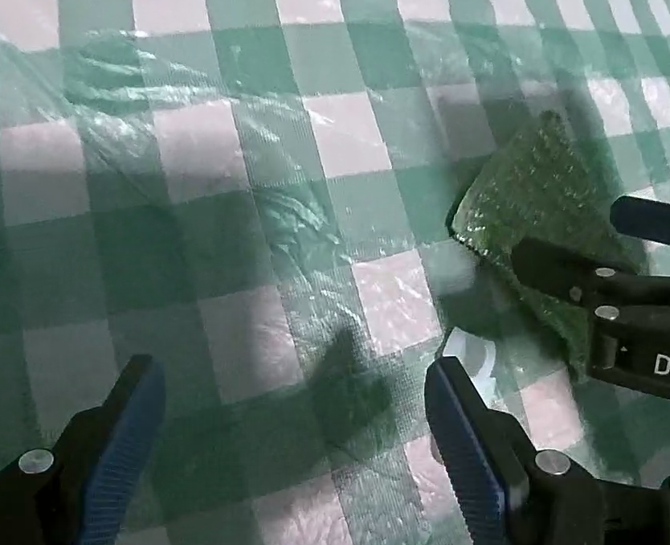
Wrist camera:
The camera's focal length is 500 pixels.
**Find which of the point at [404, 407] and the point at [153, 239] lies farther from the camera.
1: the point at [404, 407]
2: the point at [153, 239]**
1

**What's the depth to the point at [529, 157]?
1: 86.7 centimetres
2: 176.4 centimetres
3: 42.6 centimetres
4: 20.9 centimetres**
4

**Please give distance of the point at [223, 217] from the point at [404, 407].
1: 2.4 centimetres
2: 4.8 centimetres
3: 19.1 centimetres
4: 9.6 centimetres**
4

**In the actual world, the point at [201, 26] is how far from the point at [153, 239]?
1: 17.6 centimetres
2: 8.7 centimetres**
2

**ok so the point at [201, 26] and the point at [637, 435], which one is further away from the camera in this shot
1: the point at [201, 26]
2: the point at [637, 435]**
2

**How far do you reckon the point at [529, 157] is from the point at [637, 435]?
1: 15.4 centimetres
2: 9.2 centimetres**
1

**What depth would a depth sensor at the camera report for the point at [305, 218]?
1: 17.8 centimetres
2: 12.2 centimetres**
1

